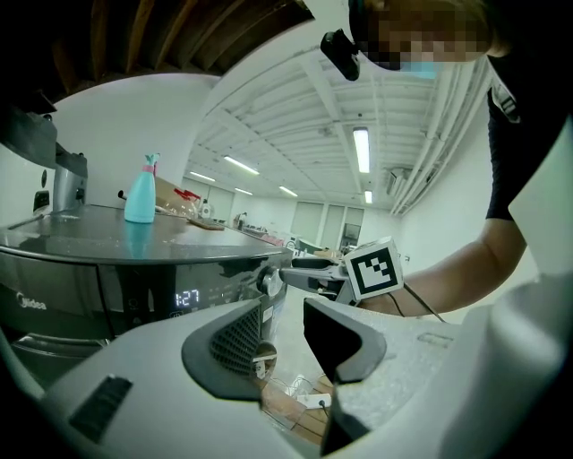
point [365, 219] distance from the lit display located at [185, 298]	5.34 metres.
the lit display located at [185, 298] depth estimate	0.14 metres.
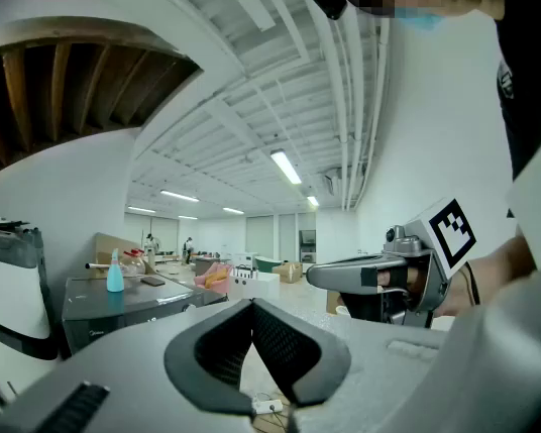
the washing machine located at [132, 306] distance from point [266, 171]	3.31 metres.
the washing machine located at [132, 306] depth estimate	0.38 metres.
